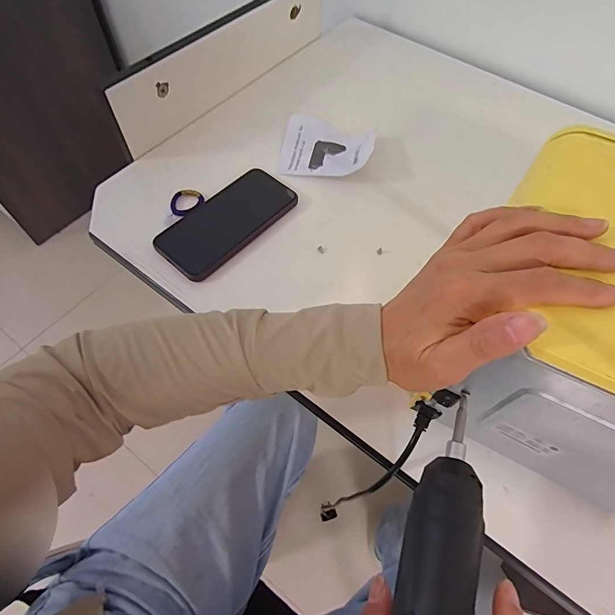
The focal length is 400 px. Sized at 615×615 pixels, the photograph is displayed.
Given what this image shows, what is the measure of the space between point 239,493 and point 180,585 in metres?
0.12

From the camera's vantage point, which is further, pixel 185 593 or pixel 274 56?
pixel 274 56

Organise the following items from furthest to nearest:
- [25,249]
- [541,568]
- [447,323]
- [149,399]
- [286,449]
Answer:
1. [25,249]
2. [286,449]
3. [541,568]
4. [149,399]
5. [447,323]

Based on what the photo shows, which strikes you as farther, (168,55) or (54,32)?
(54,32)

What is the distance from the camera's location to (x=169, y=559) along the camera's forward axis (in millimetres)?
466

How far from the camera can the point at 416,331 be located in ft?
0.75

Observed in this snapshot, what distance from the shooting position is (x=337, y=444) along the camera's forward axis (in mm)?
1030

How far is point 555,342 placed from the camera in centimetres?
19.9

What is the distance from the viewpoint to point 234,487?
53.3 centimetres

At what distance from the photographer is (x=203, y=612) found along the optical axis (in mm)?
452

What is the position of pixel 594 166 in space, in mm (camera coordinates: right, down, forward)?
(191, -94, 262)

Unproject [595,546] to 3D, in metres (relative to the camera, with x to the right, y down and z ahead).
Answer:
(0.224, 0.186, 0.308)

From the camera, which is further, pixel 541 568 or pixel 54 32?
pixel 54 32

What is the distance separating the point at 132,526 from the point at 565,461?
18.95 inches

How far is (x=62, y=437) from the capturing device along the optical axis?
0.25m

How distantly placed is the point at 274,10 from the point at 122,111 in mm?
276

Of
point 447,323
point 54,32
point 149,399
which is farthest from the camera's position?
point 54,32

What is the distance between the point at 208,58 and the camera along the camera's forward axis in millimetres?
512

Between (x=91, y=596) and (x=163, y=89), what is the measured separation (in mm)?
587

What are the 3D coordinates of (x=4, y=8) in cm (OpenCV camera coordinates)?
(-69.5, -68.4, 91.3)

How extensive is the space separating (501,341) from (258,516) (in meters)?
0.46

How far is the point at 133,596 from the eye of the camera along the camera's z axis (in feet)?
1.45

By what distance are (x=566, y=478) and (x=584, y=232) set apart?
0.685ft
